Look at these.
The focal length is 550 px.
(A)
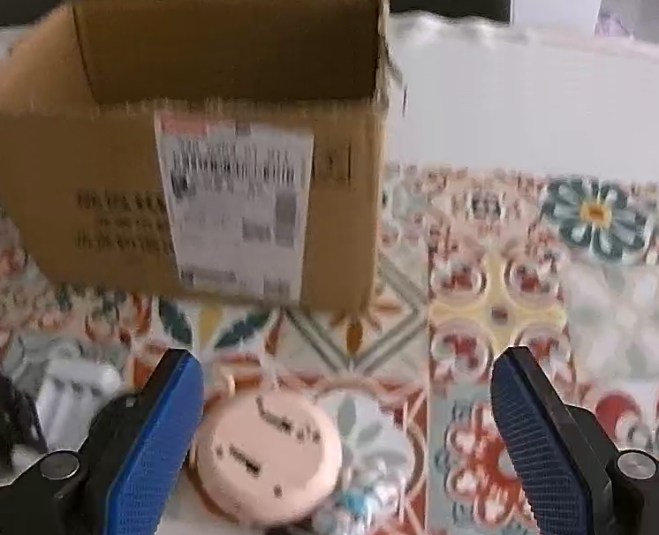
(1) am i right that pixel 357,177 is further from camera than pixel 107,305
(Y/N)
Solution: N.
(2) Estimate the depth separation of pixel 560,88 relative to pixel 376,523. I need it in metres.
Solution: 0.257 meters behind.
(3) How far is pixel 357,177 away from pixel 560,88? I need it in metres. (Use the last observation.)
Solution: I get 0.381 meters.
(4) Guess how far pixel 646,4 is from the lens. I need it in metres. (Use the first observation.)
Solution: Close to 2.545 meters.
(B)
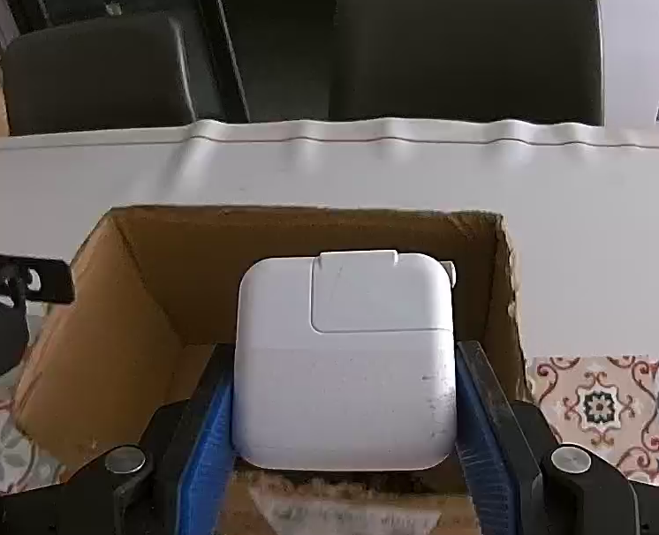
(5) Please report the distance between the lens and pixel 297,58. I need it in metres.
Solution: Somewhere near 2.179 meters.
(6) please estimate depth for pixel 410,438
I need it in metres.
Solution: It's about 0.097 meters away.
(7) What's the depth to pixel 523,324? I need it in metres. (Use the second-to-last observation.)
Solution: Roughly 0.332 meters.
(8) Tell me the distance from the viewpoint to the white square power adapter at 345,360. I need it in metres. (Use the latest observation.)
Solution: About 0.102 meters.
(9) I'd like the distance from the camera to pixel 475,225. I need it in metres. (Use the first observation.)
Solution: Depth: 0.389 meters.
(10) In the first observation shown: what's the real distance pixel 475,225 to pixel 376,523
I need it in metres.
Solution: About 0.225 meters.
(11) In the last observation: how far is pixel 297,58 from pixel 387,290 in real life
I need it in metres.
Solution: approx 2.258 meters
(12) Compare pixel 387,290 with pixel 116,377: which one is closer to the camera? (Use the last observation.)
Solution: It looks like pixel 387,290 is nearer.
